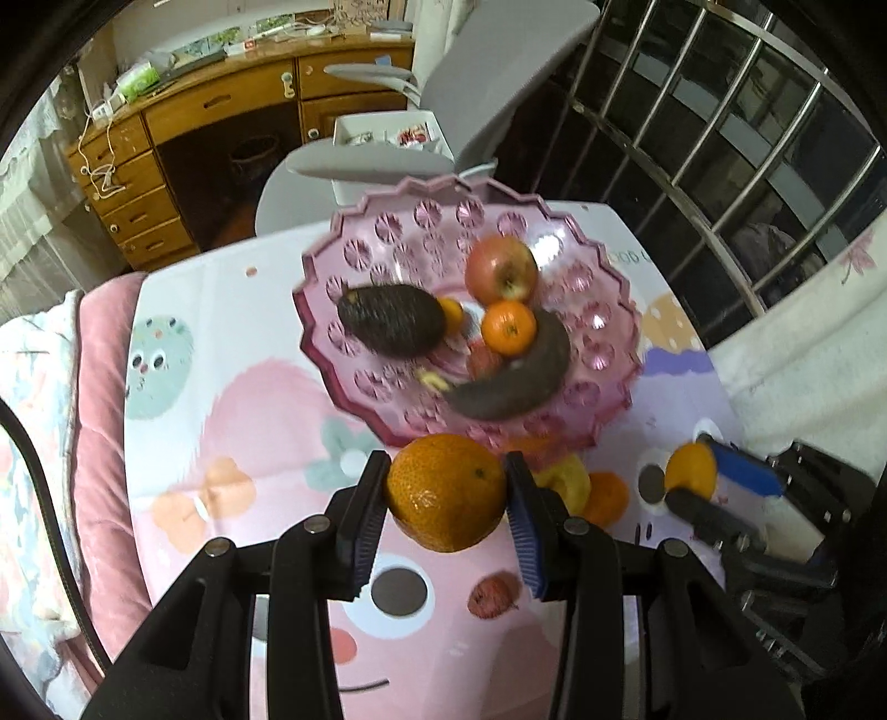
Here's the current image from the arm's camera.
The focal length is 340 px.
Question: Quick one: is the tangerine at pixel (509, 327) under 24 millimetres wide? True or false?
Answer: false

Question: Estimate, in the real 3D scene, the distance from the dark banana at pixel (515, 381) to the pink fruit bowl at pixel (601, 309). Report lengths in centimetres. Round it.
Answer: 12 centimetres

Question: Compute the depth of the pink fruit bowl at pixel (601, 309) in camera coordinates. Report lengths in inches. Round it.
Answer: 11 inches

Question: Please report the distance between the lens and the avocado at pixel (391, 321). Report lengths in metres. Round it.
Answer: 0.22 metres

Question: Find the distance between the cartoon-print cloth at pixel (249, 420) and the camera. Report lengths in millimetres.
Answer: 246 millimetres

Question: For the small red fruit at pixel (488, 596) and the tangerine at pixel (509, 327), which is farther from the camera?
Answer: the tangerine

